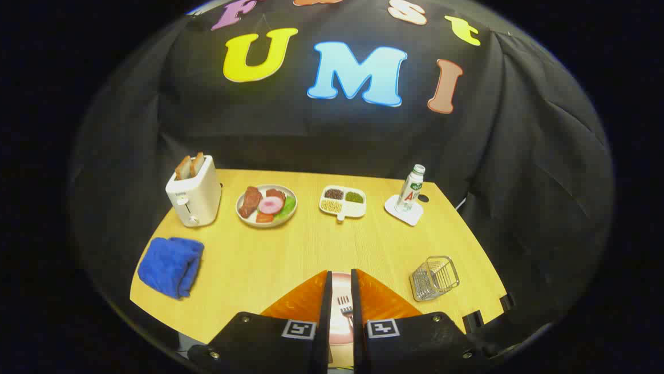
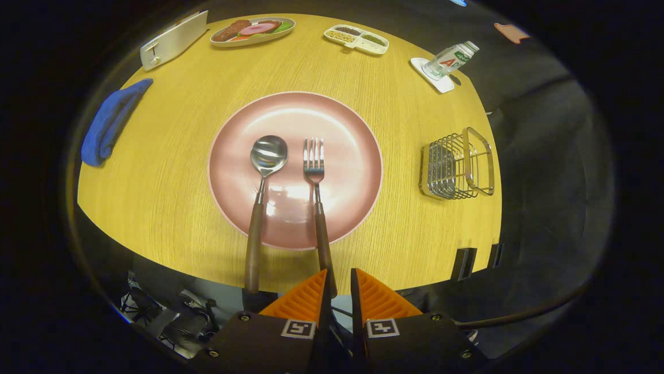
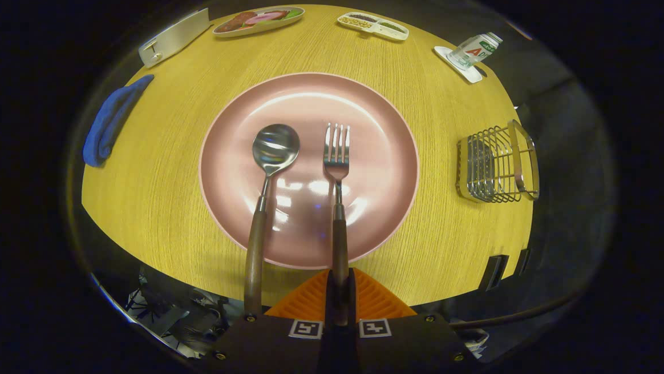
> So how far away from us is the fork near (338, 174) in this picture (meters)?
0.170 metres.
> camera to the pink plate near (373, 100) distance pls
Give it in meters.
0.177 metres.
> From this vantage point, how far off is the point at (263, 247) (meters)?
0.128 metres.
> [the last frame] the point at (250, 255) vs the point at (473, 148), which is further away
The point at (473, 148).
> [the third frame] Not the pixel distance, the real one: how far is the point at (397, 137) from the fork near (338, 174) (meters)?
0.081 metres.
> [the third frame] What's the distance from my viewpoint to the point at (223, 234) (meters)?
0.156 metres.
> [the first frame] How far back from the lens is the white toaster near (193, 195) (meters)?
0.376 metres.
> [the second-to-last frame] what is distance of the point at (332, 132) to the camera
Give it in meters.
0.240 metres.
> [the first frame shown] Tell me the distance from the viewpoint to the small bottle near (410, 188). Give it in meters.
0.571 metres.
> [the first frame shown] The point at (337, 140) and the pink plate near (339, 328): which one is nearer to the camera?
The pink plate near (339, 328).
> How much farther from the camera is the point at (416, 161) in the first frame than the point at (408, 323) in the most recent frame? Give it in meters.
0.758 metres.
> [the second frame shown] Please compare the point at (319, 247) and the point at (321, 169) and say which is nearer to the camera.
The point at (319, 247).
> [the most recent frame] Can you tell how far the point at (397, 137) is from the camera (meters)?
0.183 metres.
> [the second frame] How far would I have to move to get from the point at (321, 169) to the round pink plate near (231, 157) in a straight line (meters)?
0.113 metres.
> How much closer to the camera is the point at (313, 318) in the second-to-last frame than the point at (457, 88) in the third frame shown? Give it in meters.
0.181 metres.
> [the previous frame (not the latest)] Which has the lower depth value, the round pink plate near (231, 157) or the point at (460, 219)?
The round pink plate near (231, 157).
